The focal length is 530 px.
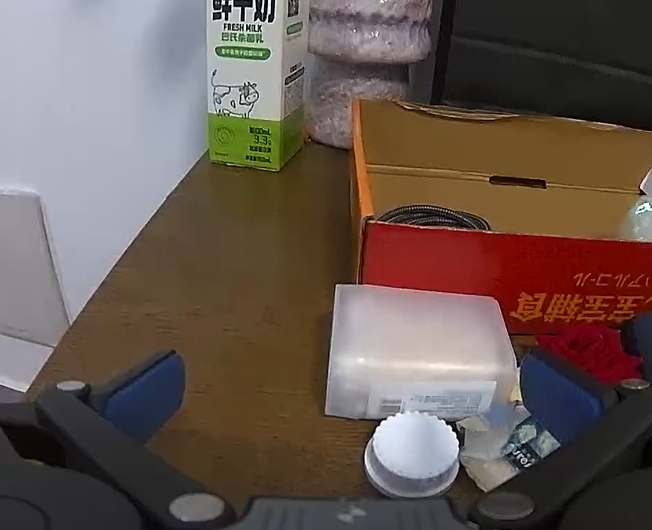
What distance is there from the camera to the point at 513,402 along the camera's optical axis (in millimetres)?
223

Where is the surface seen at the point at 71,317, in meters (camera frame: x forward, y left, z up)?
(0.884, 0.463, -0.101)

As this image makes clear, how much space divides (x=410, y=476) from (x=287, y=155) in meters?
0.35

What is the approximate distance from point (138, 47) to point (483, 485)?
0.63 m

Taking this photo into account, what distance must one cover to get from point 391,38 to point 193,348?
0.33 meters

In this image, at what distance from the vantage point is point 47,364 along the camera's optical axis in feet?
0.84

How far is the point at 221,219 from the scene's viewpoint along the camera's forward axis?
399mm

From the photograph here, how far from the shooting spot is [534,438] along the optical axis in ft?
0.68

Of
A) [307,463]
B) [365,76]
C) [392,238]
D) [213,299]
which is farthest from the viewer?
[365,76]

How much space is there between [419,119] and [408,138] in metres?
0.02

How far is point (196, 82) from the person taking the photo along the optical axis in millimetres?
624

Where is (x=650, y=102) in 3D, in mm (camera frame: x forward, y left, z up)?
(445, -329, 160)

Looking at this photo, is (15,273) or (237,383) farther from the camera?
(15,273)

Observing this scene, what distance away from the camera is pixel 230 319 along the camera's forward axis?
11.88 inches

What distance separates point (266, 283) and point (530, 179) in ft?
0.97

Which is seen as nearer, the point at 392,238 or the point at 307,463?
the point at 307,463

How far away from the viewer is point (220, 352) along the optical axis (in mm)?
278

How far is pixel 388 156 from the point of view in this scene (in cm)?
46.9

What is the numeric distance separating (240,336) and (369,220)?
9.8cm

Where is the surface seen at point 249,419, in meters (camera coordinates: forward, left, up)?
(0.241, 0.036, -0.073)

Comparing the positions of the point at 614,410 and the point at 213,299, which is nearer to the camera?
the point at 614,410

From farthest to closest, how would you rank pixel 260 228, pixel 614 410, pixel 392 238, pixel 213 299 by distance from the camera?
pixel 260 228, pixel 213 299, pixel 392 238, pixel 614 410

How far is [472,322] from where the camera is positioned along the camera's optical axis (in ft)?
0.81
